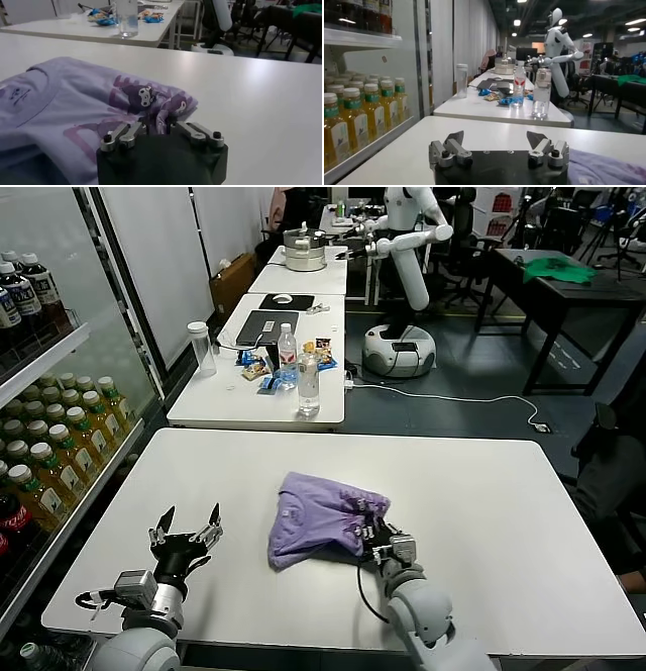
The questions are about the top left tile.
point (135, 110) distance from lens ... 9.9 inches
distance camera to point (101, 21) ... 28.3 inches
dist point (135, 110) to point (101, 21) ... 24.5 inches
